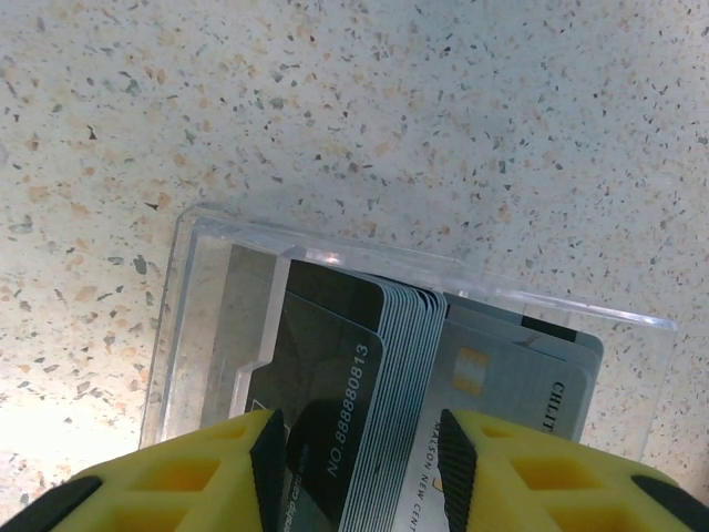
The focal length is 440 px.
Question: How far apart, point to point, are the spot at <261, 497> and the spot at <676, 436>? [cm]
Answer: About 25.7 centimeters apart.

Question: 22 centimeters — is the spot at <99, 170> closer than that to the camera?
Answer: Yes.

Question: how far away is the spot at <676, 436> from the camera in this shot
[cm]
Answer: 23.7 centimeters from the camera.

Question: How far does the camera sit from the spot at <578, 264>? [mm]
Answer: It's roughly 182 millimeters from the lens.

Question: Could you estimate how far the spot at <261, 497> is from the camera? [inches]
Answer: I'd say 3.0 inches.

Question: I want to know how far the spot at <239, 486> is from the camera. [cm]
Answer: The spot at <239, 486> sits about 6.3 centimeters away.

